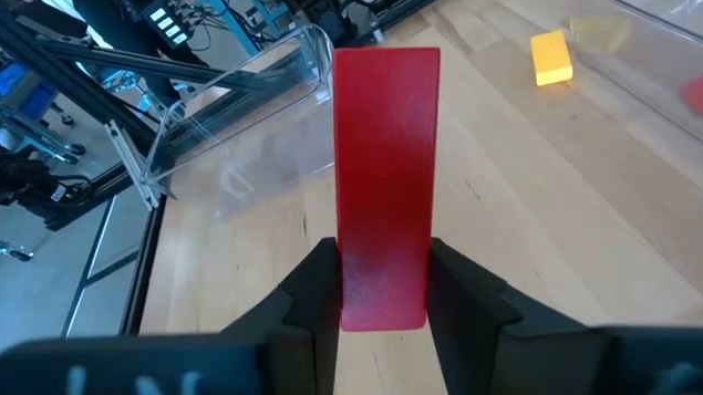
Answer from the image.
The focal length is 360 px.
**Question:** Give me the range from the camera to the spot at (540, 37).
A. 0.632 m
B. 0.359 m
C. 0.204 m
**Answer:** B. 0.359 m

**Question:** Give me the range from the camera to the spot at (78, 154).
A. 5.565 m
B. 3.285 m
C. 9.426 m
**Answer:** B. 3.285 m

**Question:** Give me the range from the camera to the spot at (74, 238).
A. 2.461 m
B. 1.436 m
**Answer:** A. 2.461 m

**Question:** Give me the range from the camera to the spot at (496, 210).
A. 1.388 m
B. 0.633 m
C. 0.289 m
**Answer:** C. 0.289 m

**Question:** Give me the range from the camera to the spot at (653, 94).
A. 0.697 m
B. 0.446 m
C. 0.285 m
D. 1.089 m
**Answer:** C. 0.285 m

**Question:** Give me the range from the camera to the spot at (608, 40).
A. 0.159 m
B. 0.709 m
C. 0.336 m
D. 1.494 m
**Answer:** C. 0.336 m

